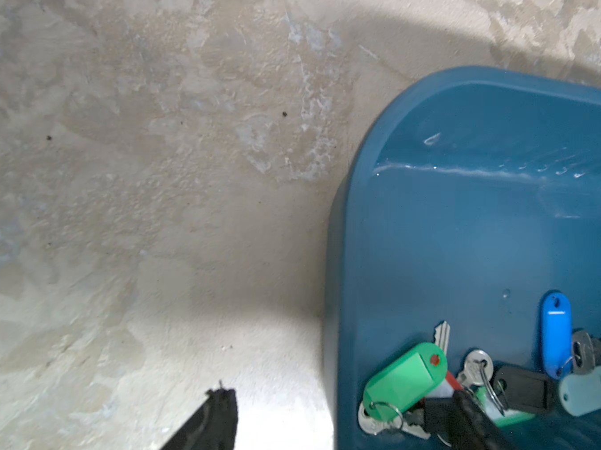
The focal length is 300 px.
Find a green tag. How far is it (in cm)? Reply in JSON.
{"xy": [405, 378], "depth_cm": 15.0}
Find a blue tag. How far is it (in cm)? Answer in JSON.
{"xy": [556, 332], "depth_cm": 17.9}
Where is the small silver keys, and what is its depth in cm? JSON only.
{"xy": [476, 370], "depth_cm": 16.5}
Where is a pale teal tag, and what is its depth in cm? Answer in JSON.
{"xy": [587, 390], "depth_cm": 18.3}
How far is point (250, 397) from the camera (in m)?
0.138
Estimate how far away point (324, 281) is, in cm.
14.7
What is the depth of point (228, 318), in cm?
13.5
